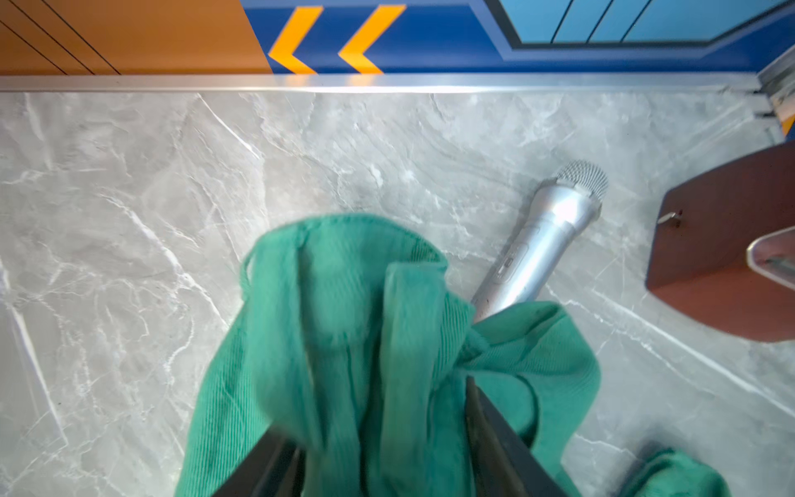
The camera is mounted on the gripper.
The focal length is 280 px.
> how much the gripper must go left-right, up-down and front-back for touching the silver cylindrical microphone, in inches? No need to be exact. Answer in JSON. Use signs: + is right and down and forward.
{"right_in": 5, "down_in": -1, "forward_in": 6}
